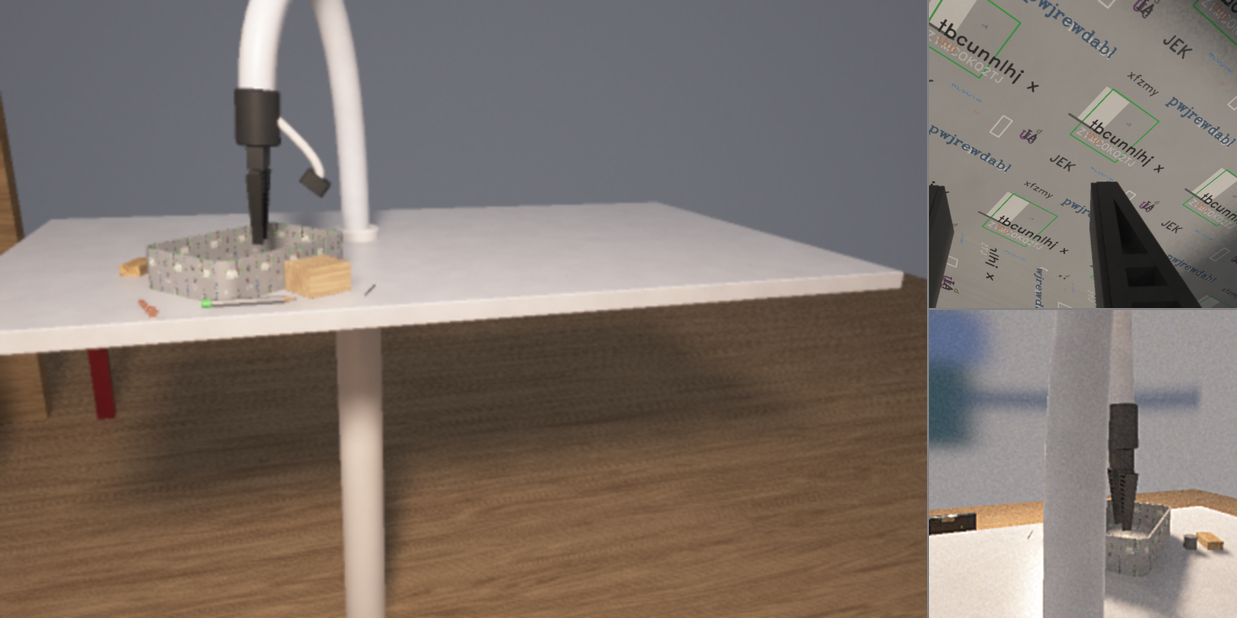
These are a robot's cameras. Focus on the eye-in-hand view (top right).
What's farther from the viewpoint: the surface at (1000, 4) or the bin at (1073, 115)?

bin at (1073, 115)

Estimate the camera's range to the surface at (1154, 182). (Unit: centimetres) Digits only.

17.0

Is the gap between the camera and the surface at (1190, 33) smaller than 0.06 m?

no

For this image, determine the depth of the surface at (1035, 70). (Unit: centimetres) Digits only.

13.9

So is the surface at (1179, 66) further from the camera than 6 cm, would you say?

yes

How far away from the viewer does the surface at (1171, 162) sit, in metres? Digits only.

0.164

